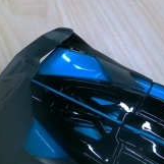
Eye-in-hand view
How far back from the lens is the point at (75, 86)? Measure in centimeters. 10.5 centimeters
From this vantage point, how far off is the point at (82, 46)? Measure in centimeters. 11.4 centimeters
distance camera the blue toy car at (113, 118)
Measure in centimeters. 9.2 centimeters
depth of the point at (73, 137)
Measure in centimeters. 9.4 centimeters
